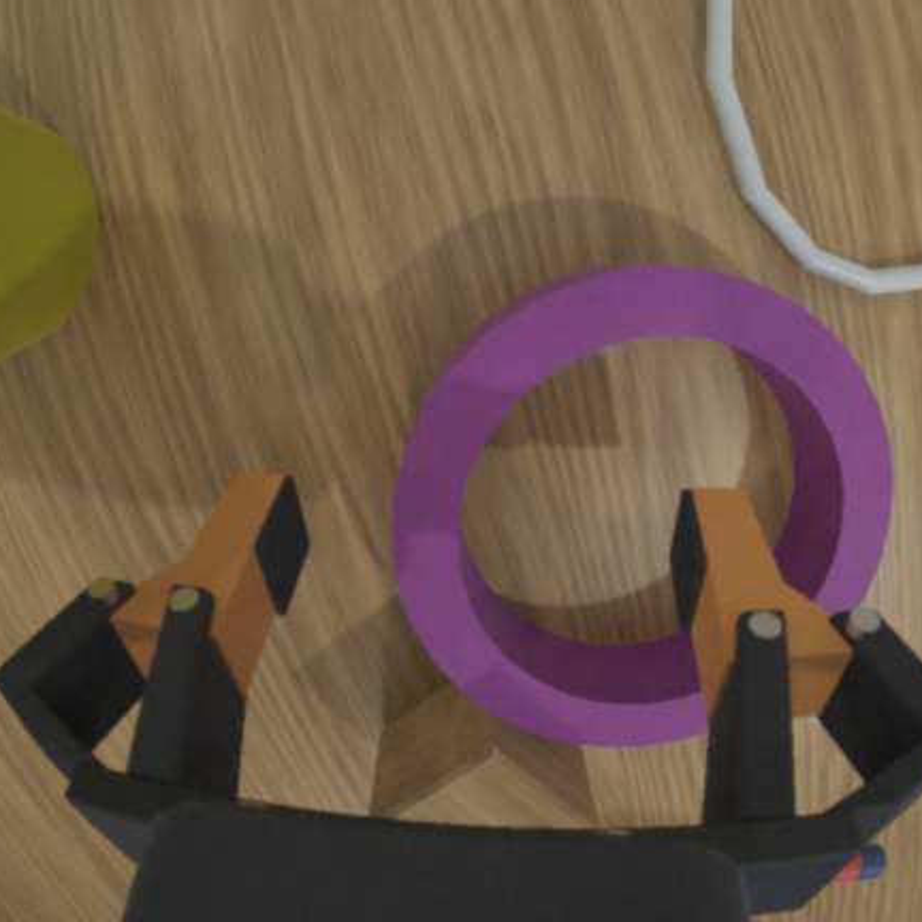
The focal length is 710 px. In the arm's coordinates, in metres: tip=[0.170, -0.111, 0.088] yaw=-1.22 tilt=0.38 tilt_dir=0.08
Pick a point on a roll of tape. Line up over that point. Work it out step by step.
Roll of tape: pixel (532, 346)
Where the gripper would land: (482, 473)
Gap right in the picture ≈ 0.008 m
Gap up in the picture ≈ 0.030 m
Picture right, in the arm's axes = (cos(yaw), sin(yaw)) = (cos(-1.22), sin(-1.22)) = (0.344, -0.939)
Picture up, in the arm's axes = (-sin(yaw), cos(yaw)) = (0.939, 0.344)
Move = gap right × picture right + gap up × picture up = 0.008 × (0.344, -0.939) + 0.030 × (0.939, 0.344) = (0.031, 0.003) m
New position = tip + move = (0.170, -0.111) + (0.031, 0.003) = (0.201, -0.108) m
Distance to move = √(0.031² + 0.003²) = 0.031 m
Already lined up (within 0.02 m)? 0.031 ≥ 0.02, so no
